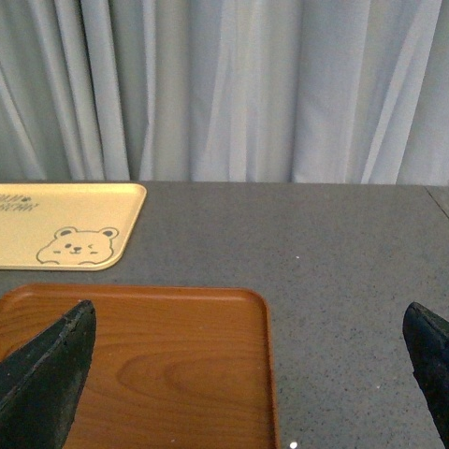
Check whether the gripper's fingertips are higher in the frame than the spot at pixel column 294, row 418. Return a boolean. true
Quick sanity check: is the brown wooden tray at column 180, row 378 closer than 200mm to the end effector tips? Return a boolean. false
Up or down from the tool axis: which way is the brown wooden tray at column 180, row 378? down
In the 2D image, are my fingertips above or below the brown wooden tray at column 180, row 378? above
